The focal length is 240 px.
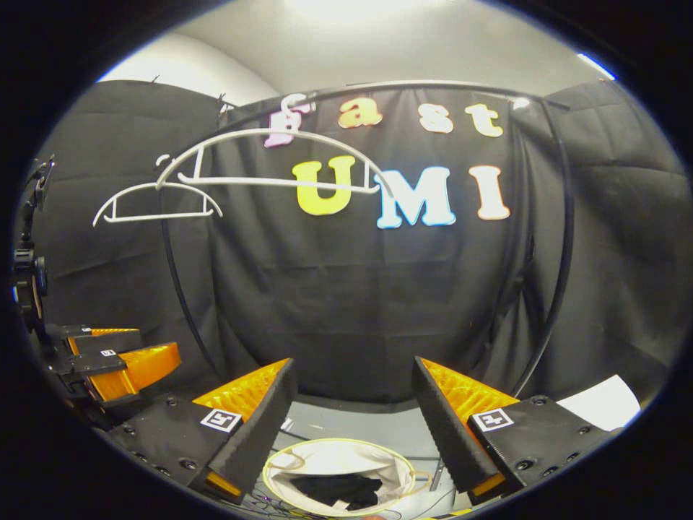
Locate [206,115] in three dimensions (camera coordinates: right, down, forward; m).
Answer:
(-0.880, -1.026, 0.959)

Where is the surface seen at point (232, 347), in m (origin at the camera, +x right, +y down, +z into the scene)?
(-0.673, 0.573, 1.140)

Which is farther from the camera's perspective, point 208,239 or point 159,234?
point 208,239

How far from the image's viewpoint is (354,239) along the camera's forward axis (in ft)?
3.359

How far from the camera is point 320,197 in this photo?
101.9 cm

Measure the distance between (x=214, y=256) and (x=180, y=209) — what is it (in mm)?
408

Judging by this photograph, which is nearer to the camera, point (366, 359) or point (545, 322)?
point (545, 322)

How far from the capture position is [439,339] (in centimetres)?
98.3

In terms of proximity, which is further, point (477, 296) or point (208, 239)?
point (208, 239)

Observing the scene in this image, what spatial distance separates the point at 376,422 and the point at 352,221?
1055 mm

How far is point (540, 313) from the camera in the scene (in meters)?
0.711

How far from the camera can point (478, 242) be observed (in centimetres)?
91.3

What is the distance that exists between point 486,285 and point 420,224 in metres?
0.447

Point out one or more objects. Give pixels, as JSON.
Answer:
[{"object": "garment", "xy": [336, 490]}, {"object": "hamper", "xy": [279, 462]}, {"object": "hangers", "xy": [155, 202]}, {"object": "white sheet", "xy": [603, 404]}]

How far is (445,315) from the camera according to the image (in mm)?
969

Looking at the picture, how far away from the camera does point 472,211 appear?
0.905 m

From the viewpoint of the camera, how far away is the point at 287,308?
1.094 m

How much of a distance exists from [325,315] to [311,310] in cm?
7.2
